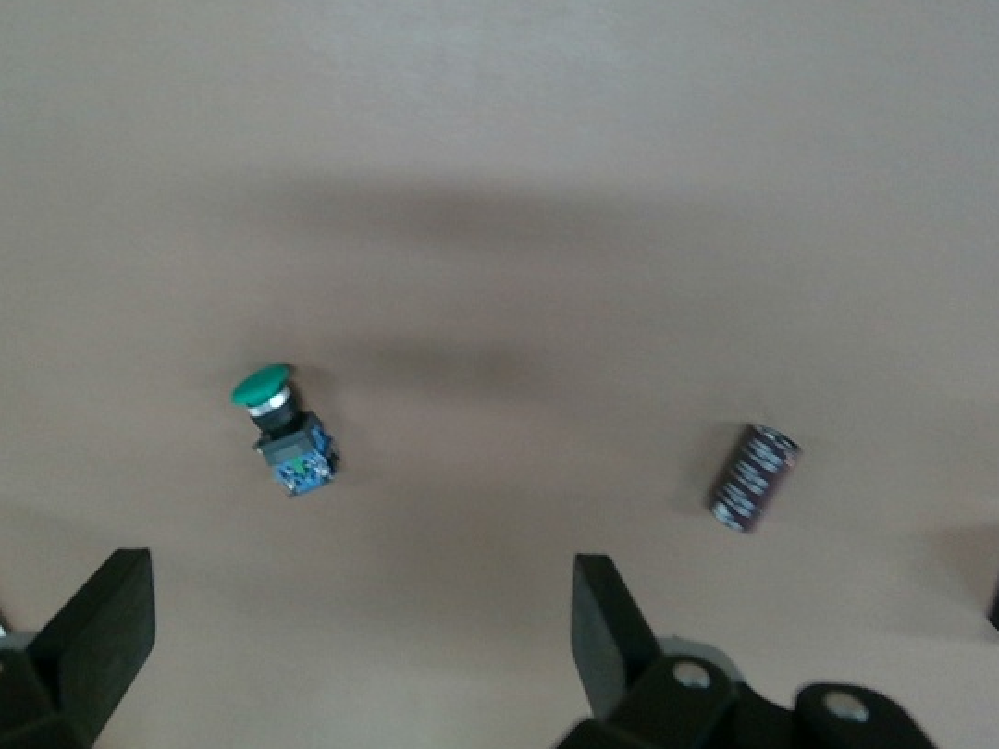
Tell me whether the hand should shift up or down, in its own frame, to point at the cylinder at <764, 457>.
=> down
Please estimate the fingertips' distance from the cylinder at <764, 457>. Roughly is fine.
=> 34 cm
